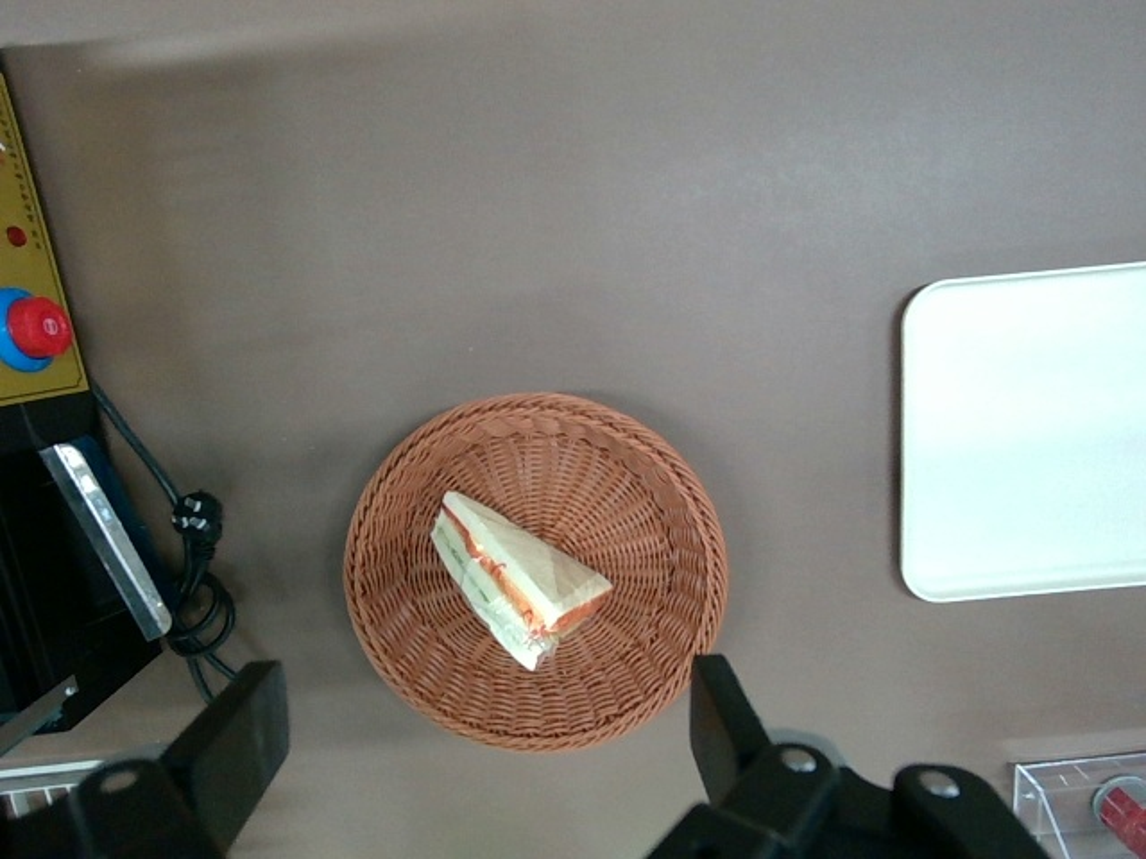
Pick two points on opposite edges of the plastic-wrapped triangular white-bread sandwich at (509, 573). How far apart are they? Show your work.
True size ~ 7.1 cm
Edge pixels: (483, 617), (532, 536)
Apparent size = sqrt((532 - 483)**2 + (617 - 536)**2) = 95 px
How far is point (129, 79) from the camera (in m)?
0.511
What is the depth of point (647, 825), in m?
0.636
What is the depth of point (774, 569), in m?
0.585
